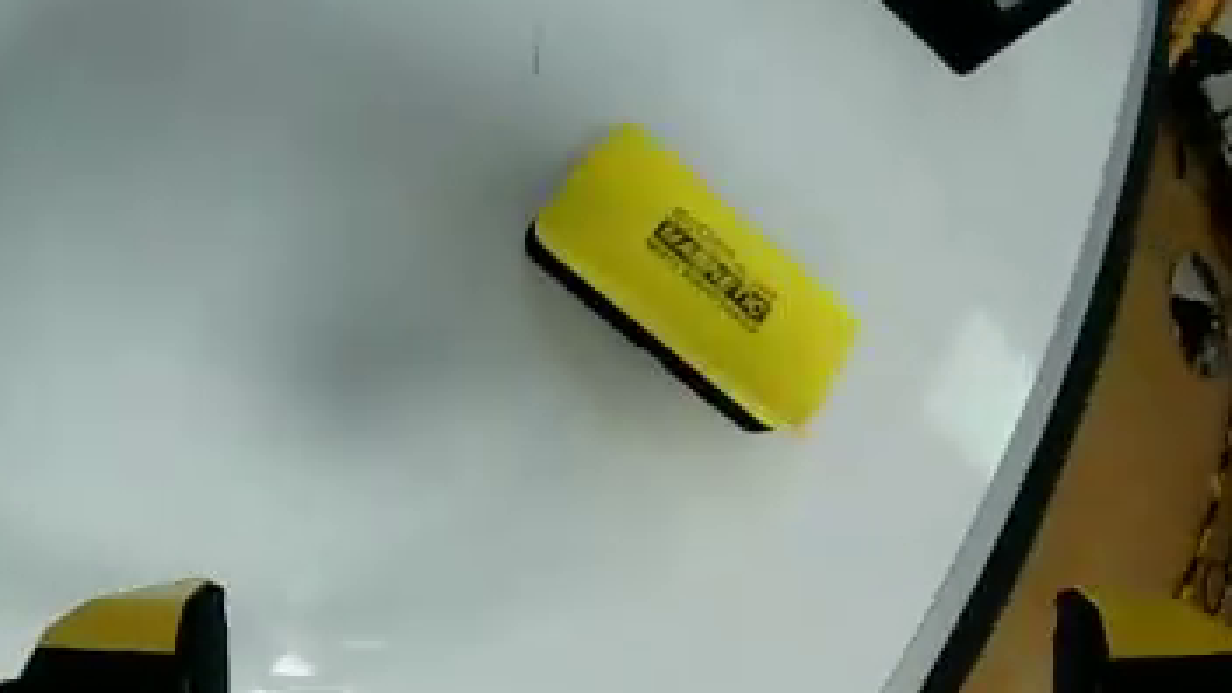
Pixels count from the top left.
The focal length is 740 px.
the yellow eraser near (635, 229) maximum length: 4.3 in
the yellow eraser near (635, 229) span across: 2.0 in
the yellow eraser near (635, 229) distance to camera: 9.0 in
